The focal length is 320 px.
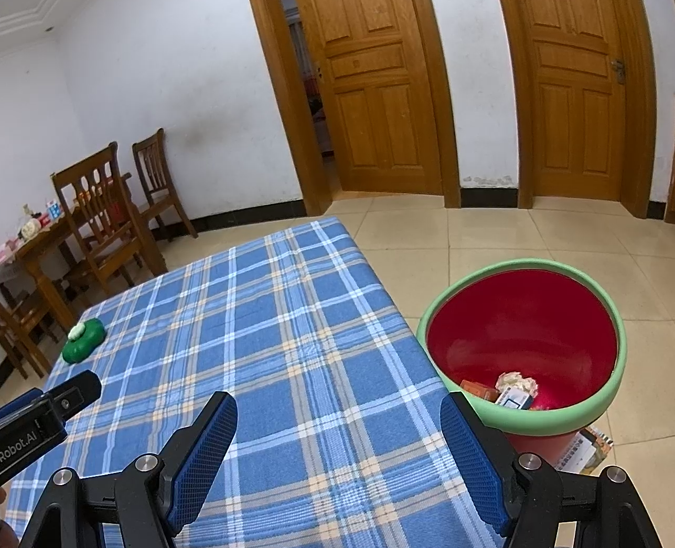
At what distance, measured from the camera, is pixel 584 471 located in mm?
319

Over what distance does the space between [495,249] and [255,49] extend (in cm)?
173.0

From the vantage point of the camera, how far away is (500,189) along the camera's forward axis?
1.667 m

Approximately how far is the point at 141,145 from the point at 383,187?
6.141ft

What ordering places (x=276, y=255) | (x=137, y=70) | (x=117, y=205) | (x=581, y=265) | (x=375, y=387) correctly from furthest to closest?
(x=137, y=70) > (x=117, y=205) > (x=581, y=265) > (x=276, y=255) > (x=375, y=387)

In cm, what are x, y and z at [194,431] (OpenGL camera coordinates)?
(-4.2, -4.5, -8.0)

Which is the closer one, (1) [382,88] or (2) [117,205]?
(2) [117,205]

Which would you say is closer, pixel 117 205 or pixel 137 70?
pixel 117 205

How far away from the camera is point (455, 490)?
160 millimetres

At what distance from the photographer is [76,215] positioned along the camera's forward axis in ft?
3.692

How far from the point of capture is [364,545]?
0.471 feet

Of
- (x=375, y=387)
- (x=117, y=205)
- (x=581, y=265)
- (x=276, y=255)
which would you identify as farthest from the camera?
(x=117, y=205)

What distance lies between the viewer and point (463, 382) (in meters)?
0.462

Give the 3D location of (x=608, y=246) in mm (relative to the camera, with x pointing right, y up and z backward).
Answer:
(1367, 189, -1216)

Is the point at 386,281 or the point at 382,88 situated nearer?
the point at 386,281

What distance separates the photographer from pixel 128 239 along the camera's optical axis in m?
1.463

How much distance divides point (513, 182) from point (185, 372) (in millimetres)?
1878

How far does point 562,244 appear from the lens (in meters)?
1.304

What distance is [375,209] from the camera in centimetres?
201.2

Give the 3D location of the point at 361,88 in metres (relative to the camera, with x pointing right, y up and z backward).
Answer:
(0.150, 1.217, -1.865)

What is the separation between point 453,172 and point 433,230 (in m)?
0.405

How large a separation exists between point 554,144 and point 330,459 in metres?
2.149

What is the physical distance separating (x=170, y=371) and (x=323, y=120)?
2.355 m
